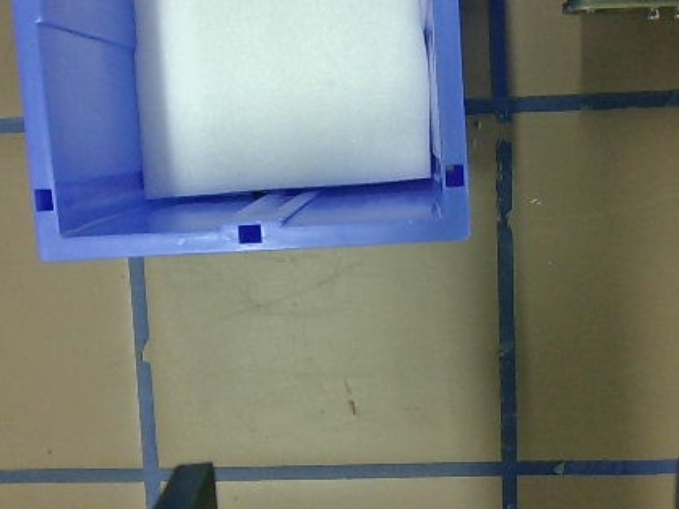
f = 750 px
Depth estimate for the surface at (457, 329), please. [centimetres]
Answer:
48.4cm
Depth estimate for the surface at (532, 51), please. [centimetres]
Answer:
44.6cm
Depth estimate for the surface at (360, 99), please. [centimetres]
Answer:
43.1cm
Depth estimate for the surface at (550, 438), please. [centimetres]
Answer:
49.0cm
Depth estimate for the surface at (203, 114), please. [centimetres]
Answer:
44.2cm
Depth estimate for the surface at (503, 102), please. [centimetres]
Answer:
45.4cm
